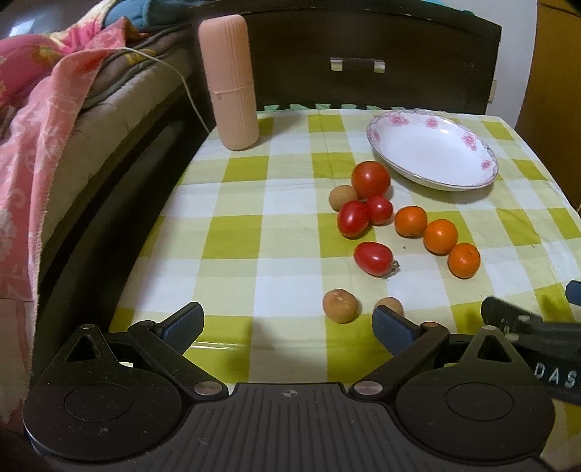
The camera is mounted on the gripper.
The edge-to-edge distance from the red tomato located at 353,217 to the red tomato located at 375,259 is 20 millimetres.
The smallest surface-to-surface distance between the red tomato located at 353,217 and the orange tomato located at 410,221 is 27 millimetres.
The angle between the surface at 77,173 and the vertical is 7°.
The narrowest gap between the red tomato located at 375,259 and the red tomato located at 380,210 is 40 millimetres.
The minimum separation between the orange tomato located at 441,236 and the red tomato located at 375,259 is 42 millimetres.
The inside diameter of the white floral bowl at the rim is 173 millimetres.
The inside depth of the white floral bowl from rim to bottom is 28 millimetres.
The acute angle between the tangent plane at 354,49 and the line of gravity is 1°.
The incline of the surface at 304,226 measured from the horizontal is 0°.
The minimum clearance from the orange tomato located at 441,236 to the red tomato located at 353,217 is 55 millimetres.
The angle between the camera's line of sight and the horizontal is 50°.
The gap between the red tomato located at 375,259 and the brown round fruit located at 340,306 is 33 millimetres.
